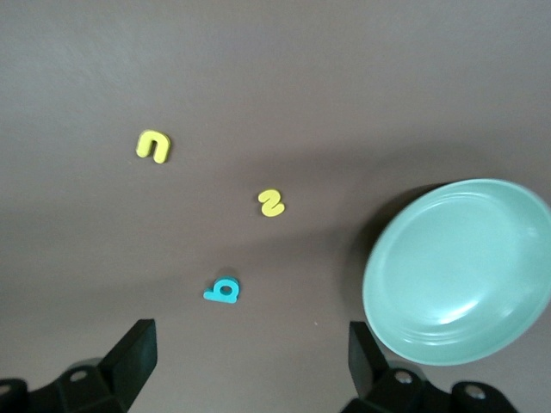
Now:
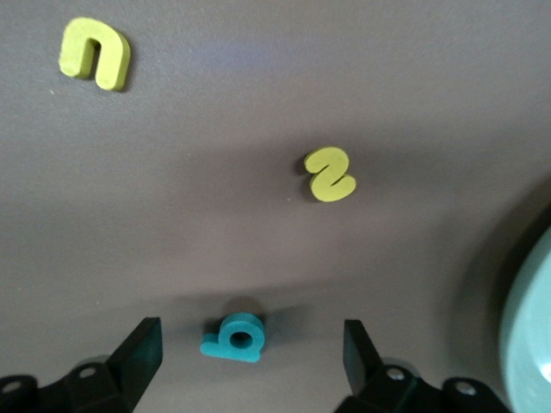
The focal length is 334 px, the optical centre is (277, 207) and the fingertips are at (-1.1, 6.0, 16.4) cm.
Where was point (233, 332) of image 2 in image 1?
[221, 286]
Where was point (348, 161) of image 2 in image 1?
[279, 196]
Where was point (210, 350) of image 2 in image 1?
[209, 296]
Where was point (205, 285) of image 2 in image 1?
[205, 260]
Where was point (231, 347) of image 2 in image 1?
[220, 294]
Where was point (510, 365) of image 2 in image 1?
[365, 295]
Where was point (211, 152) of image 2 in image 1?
[209, 191]
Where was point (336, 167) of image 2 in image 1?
[273, 199]
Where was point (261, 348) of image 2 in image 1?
[237, 295]
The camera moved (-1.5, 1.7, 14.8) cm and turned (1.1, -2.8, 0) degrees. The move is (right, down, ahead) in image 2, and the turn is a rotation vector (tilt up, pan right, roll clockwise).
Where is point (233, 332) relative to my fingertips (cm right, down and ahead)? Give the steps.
In image 1: (221, 286)
Lens distortion: small
Without the rotation = (221, 286) rotated by (-1.1, 2.8, 0) degrees = (237, 292)
Disparity in y = 292 − 332 = -40 px
Pixels from centre = 292 − 207 = 85 px
Depth = (focal length × move down − pixels from centre × move ahead) ÷ disparity = (334 × 1.7 − 85 × 14.8) ÷ (-40) = (567.8 − 1258) ÷ (-40) = -690.2 ÷ (-40) = 17.3 cm
Right of the camera = (x − centre x) × depth ÷ focal length = (233 − 277) × 17.3 ÷ 334 = -2.3 cm
Down from the camera = (y − centre y) × depth ÷ focal length = (332 − 207) × 17.3 ÷ 334 = 6.5 cm
From the fingertips = (right, down, depth) − fingertips = (-2.3, 6.5, 17.3) − (-1.1, 6.0, 16.4) = (-1.2, 0.5, 0.9) cm
Between the fingers? maybe
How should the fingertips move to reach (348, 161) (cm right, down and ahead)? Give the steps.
In image 1: (279, 196)
Lens distortion: small
Without the rotation = (279, 196) rotated by (-1.1, 2.8, 0) degrees = (295, 202)
Disparity in x = 295 − 348 = -53 px
Pixels from centre = 295 − 277 = 18 px
Depth = (focal length × move right − pixels from centre × move ahead) ÷ disparity = (334 × (-1.5) − 18 × 14.8) ÷ (-53) = (-501 − 266.4) ÷ (-53) = -767.4 ÷ (-53) = 14.5 cm
Right of the camera = (x − centre x) × depth ÷ focal length = (348 − 277) × 14.5 ÷ 334 = 3.1 cm
Down from the camera = (y − centre y) × depth ÷ focal length = (161 − 207) × 14.5 ÷ 334 = -2.0 cm
From the fingertips = (right, down, depth) − fingertips = (3.1, -2.0, 14.5) − (-1.1, 6.0, 16.4) = (4.2, -8.0, -1.9) cm
Between the fingers? no
